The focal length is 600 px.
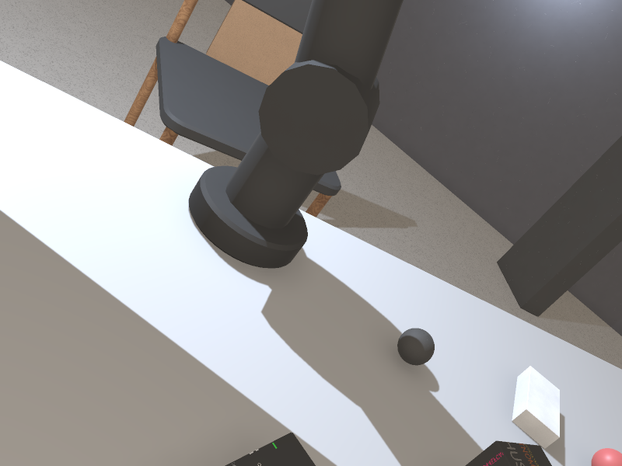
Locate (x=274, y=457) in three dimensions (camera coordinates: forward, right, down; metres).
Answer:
(0.419, -0.025, 0.156)

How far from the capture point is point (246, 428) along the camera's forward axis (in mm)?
462

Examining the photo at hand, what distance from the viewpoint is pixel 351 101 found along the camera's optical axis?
0.534m

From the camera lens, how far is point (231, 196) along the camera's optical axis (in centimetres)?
62.8

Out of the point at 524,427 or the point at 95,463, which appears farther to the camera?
the point at 524,427

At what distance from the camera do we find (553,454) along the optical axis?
686mm

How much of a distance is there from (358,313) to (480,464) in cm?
21.9

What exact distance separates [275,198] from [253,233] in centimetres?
4.2

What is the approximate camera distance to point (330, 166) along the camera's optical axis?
1.850 feet

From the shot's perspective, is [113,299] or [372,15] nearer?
[113,299]

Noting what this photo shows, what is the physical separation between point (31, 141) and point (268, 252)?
0.824 feet

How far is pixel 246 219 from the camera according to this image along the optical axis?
620 mm

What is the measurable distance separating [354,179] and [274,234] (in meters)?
2.143

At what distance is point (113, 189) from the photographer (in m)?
0.591

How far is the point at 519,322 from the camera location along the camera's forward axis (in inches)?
36.03

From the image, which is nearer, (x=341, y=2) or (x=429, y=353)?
(x=341, y=2)

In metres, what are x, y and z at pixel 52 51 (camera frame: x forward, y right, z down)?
(2.060, -0.885, -0.622)
